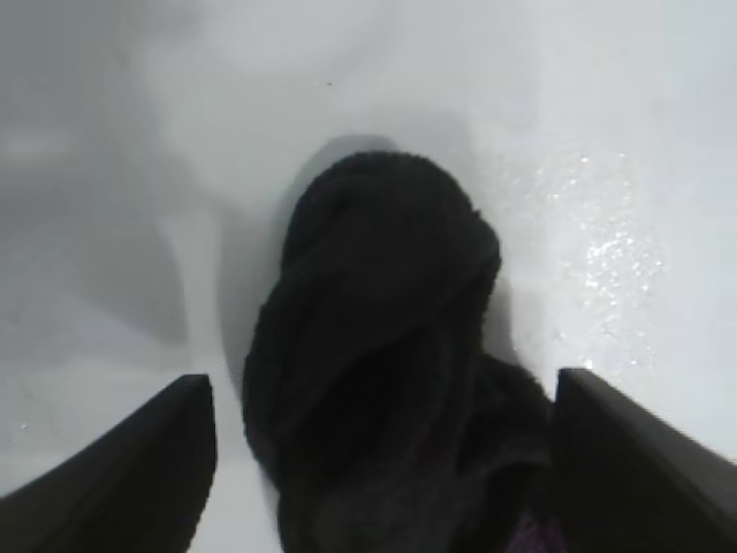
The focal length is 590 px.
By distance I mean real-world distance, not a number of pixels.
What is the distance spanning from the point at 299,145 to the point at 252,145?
0.037 ft

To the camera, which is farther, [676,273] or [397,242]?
[676,273]

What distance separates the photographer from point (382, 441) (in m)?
0.121

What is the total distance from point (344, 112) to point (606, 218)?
0.220 ft

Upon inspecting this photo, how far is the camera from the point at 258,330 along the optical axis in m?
0.129

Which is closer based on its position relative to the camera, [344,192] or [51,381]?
[344,192]

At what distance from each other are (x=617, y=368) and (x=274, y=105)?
106 mm

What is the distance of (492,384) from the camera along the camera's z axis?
0.448 ft

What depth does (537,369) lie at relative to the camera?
15.0 centimetres

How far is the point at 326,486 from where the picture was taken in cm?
12.3

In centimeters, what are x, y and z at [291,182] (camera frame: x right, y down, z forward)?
(-1.9, -1.9, 14.0)

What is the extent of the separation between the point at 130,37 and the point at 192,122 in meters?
0.022

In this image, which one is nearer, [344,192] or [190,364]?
[344,192]

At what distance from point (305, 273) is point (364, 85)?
0.047m

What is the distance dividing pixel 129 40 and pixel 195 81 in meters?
0.017

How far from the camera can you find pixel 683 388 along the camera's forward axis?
15.5cm

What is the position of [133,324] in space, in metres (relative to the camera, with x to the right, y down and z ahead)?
(-0.061, 0.015, 0.150)

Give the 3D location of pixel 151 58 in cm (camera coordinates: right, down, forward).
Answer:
(-5.0, -4.7, 13.5)

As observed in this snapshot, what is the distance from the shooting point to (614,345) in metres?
0.149

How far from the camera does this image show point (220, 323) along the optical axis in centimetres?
15.0

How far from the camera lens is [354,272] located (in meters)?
0.116
